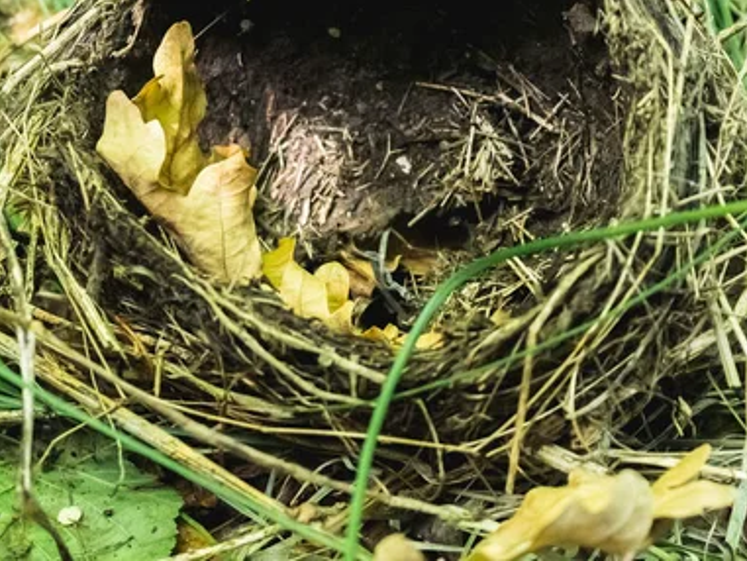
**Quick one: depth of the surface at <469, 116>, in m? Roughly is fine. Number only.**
0.40

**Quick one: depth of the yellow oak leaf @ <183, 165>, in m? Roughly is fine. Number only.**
0.37

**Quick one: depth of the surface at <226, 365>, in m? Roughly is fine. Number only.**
0.33

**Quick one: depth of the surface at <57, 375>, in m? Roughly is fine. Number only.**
0.34

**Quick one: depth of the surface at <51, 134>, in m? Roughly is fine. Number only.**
0.35

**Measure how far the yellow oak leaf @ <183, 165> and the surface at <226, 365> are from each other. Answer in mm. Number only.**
56

